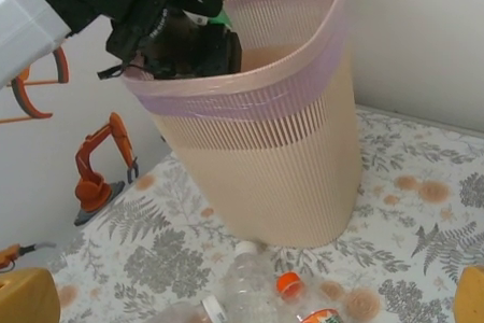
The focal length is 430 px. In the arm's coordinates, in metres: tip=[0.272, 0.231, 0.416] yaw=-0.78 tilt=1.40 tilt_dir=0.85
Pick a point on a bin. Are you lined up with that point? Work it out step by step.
Bin: pixel (274, 146)
Where the gripper would land if lowered straight down: below the image
Gap right in the image ≈ -0.037 m
Gap up in the image ≈ 0.299 m
Image right, in the arm's axes = (cos(yaw), sin(yaw)) = (cos(-0.78), sin(-0.78)) = (0.711, -0.703)
Image up, in the arm's axes = (-sin(yaw), cos(yaw)) = (0.703, 0.711)
Move = gap right · image right + gap up · image up = -0.037 · (0.711, -0.703) + 0.299 · (0.703, 0.711) = (0.184, 0.239) m
Target = tip + move = (0.272, 0.231) + (0.184, 0.239) = (0.456, 0.470) m
Length of the move = √(0.184² + 0.239²) = 0.302 m
Lined up (within 0.02 m)? 0.302 ≥ 0.02, so no
